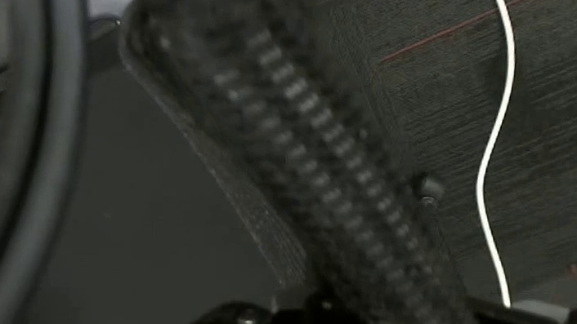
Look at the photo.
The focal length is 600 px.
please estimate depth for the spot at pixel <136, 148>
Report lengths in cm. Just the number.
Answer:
59.5
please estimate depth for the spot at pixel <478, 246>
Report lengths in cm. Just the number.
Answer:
117.6
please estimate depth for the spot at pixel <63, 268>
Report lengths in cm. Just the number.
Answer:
64.1
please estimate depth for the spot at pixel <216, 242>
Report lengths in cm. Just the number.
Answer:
63.8
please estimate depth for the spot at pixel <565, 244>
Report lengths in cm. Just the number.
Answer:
118.1
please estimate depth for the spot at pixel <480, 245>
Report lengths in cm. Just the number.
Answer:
117.7
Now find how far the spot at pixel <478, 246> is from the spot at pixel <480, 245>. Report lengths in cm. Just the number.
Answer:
0.4
